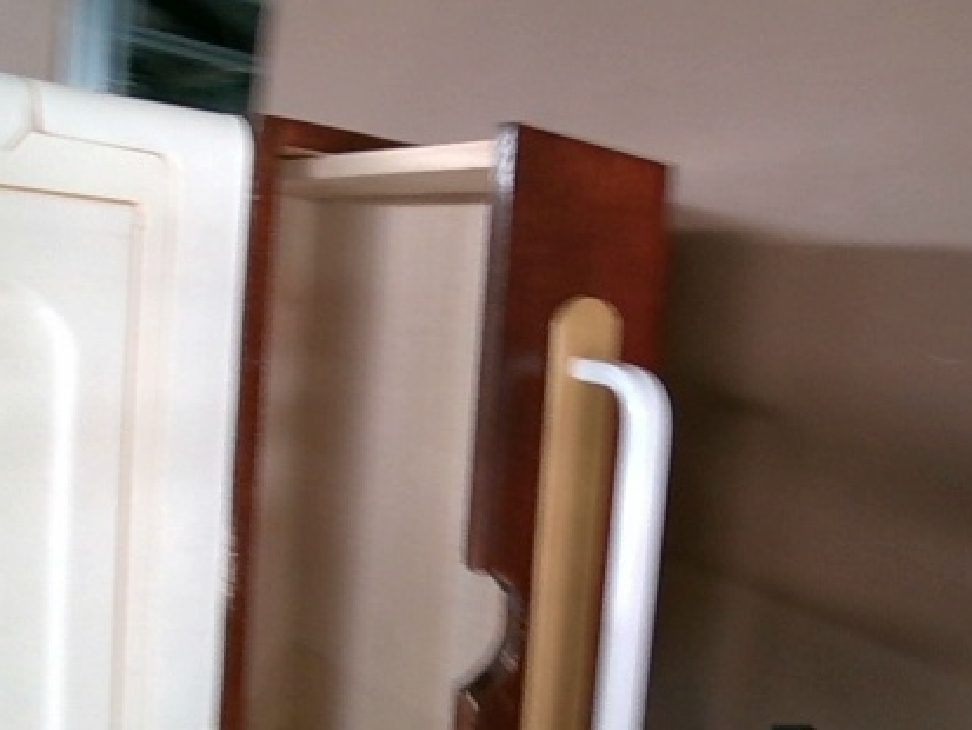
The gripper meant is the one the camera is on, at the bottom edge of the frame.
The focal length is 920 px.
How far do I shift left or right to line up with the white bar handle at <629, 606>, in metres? right 0.037 m
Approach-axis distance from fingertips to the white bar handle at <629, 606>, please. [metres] 0.151 m
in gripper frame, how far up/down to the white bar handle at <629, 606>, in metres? down 0.043 m
